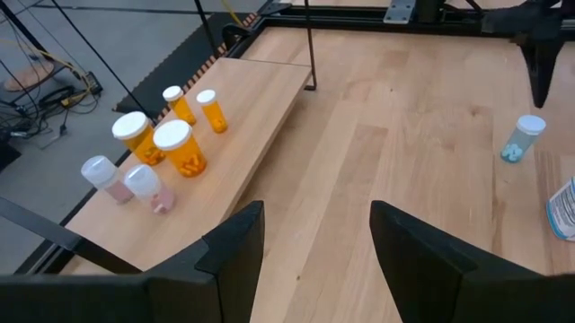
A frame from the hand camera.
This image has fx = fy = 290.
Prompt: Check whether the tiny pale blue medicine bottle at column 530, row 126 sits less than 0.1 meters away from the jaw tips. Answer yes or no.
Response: No

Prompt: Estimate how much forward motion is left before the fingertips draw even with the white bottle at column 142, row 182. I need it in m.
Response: The white bottle at column 142, row 182 is 0.194 meters ahead.

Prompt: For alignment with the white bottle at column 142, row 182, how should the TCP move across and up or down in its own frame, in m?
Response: It's 0.172 meters to the left and 0.071 meters down in the gripper's frame.

